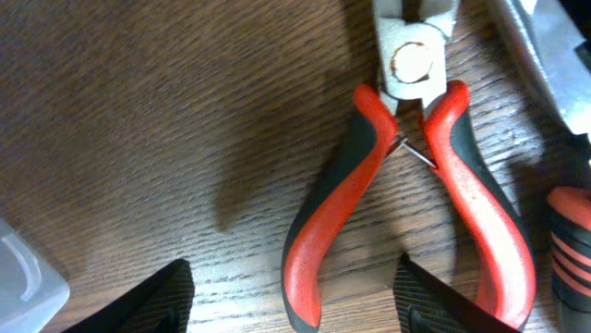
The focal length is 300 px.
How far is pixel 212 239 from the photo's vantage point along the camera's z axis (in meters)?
0.105

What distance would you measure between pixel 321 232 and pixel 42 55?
3.77 inches

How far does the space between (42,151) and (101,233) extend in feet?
0.119

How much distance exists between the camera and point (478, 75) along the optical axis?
0.222 feet

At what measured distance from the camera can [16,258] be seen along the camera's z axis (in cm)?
12.4

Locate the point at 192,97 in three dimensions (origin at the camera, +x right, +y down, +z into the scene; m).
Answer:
(-0.028, -0.019, 0.083)

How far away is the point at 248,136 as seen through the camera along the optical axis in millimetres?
85

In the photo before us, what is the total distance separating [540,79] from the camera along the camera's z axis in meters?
0.055

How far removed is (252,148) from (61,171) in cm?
7.3

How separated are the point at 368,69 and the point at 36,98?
0.102 m

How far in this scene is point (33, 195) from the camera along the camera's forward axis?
114mm

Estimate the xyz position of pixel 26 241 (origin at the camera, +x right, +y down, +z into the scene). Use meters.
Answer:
(-0.114, 0.033, 0.127)

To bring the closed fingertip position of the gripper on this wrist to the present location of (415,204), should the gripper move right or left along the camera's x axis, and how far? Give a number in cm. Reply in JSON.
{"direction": "right", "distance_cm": 3.5}

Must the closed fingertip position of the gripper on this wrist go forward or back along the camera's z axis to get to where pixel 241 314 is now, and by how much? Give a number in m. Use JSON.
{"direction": "forward", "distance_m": 0.025}

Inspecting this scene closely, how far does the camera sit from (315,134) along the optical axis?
0.081m

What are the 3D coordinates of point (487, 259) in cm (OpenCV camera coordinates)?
(4.9, 2.4, 7.5)

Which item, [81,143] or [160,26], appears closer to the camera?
[160,26]

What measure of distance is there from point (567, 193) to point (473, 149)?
0.026m

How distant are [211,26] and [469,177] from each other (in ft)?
0.231

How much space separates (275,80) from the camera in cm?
7.7

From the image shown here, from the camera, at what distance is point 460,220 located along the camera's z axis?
0.276 ft

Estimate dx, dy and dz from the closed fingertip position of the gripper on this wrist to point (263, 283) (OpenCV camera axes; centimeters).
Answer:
(-1.1, 0.9, 1.5)

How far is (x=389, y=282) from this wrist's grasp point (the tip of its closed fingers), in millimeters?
33
